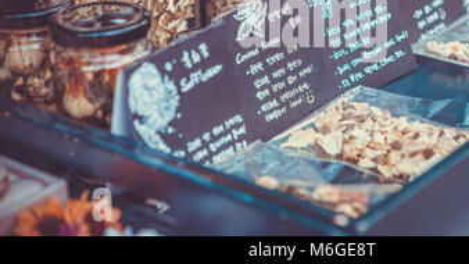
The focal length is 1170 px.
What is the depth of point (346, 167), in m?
0.900
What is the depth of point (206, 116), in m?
0.899
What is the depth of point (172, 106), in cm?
87.4
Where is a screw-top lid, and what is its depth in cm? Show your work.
Position in the image: (99, 24)
Endpoints: (50, 28), (149, 20)
Size in pixels = sqrt((149 - 50)^2 + (28 - 20)^2) = 99 px
Real size ≈ 7.3 cm
Distance = focal length * real size / size in pixels = 1170 * 7.3 / 99 = 86.3 cm
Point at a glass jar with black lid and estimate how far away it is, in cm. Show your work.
Position in the image: (95, 56)
Endpoints: (72, 118), (115, 2)
Size in pixels = sqrt((115 - 72)^2 + (118 - 2)^2) = 124 px
Real size ≈ 9.2 cm
Distance = focal length * real size / size in pixels = 1170 * 9.2 / 124 = 86.8 cm
